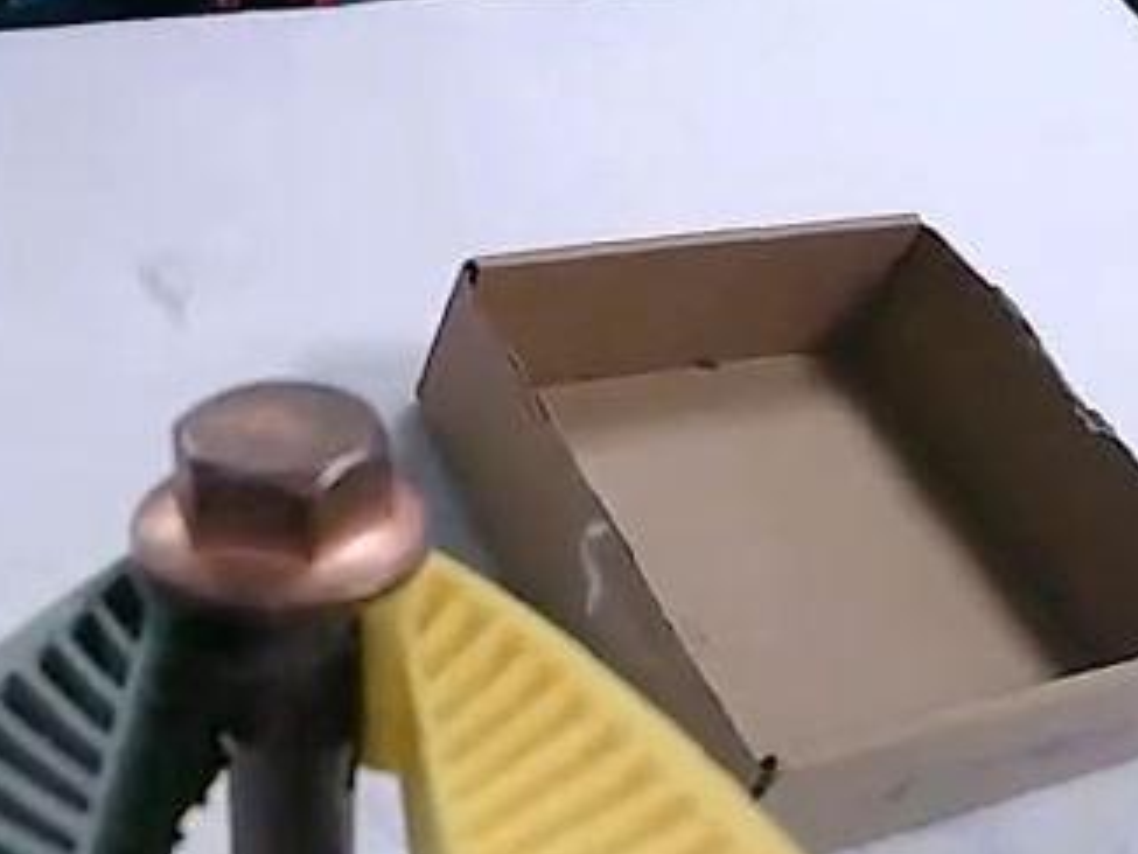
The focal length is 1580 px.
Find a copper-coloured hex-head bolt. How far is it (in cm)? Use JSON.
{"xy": [285, 512], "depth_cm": 11.3}
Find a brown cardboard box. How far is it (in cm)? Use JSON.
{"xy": [782, 463], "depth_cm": 44.3}
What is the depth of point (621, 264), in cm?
40.5
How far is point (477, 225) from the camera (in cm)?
49.3
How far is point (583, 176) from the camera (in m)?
0.525
